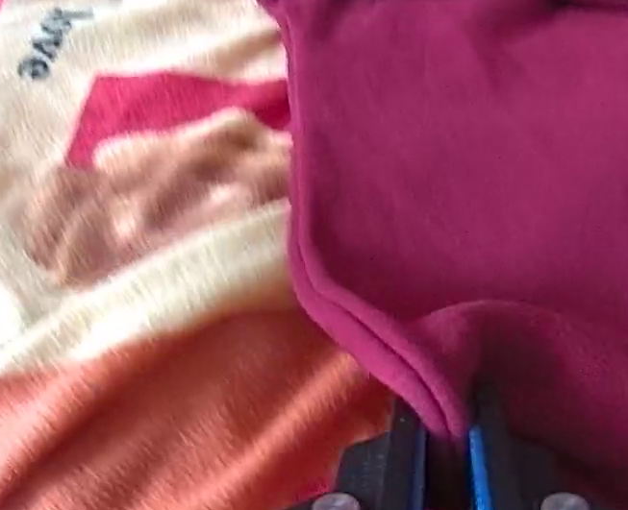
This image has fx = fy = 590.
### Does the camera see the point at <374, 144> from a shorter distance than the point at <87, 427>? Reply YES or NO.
NO.

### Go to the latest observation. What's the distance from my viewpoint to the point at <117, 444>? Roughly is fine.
The distance from the camera to the point at <117, 444> is 167 mm.

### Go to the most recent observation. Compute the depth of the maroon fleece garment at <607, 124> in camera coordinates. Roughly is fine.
Relative to the camera, the maroon fleece garment at <607, 124> sits at a depth of 249 mm.

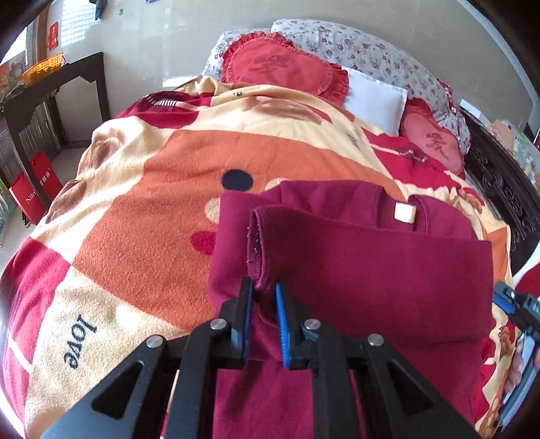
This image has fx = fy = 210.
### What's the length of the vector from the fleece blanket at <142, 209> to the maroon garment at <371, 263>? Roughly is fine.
The distance separating the fleece blanket at <142, 209> and the maroon garment at <371, 263> is roughly 228 mm.

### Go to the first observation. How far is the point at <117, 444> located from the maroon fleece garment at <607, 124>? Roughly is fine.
Measured in 3D, the distance from the point at <117, 444> to the maroon fleece garment at <607, 124> is 246 mm.

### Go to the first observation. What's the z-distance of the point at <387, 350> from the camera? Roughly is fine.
From the lens, the point at <387, 350> is about 123 mm away.

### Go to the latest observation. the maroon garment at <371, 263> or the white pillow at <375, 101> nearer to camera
Weighing the maroon garment at <371, 263> against the white pillow at <375, 101> for camera distance, the nearer is the maroon garment.

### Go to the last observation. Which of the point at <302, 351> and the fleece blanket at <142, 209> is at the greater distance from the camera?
Looking at the point at <302, 351> and the fleece blanket at <142, 209>, the one further back is the fleece blanket at <142, 209>.

